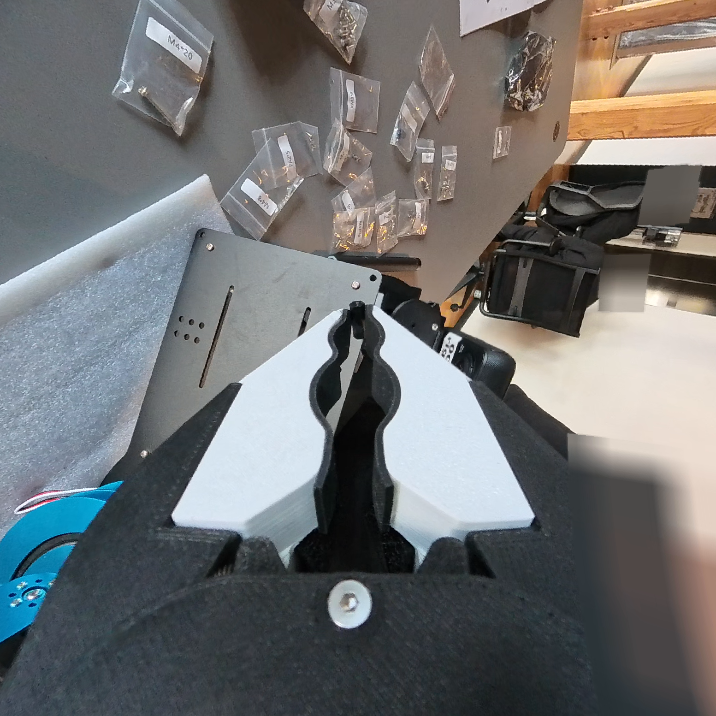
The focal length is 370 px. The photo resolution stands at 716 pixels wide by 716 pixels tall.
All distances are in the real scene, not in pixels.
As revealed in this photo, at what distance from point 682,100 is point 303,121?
2715 millimetres

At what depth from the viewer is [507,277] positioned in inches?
102.47

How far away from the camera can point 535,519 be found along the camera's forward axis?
0.065 metres

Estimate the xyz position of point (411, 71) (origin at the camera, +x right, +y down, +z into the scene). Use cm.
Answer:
(5.3, -28.3, 35.6)

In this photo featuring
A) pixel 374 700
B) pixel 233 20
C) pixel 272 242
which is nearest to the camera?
pixel 374 700

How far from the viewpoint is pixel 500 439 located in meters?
0.080

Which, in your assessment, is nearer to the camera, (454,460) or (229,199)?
(454,460)

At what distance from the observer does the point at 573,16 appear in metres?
0.613

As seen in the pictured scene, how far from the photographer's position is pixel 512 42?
1.601 feet

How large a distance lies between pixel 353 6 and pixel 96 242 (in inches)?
10.23

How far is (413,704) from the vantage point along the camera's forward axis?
43 millimetres

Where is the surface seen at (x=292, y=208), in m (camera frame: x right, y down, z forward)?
(-0.053, -0.122, 0.300)

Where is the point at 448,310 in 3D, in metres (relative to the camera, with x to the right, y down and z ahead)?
(0.692, -0.360, 2.807)

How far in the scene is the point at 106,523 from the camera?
6.6cm

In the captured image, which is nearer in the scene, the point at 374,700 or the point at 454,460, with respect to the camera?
the point at 374,700

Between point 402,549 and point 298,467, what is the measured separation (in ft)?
1.224

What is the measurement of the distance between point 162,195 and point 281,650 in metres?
0.249

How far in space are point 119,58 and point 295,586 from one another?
25.8 centimetres

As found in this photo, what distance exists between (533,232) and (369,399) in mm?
2867

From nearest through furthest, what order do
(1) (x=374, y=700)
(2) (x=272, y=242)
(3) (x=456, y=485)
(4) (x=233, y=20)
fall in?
(1) (x=374, y=700), (3) (x=456, y=485), (4) (x=233, y=20), (2) (x=272, y=242)

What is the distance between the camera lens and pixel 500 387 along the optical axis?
0.230 metres

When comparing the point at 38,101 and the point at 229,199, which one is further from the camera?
the point at 229,199

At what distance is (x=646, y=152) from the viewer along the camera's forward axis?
4.212 meters
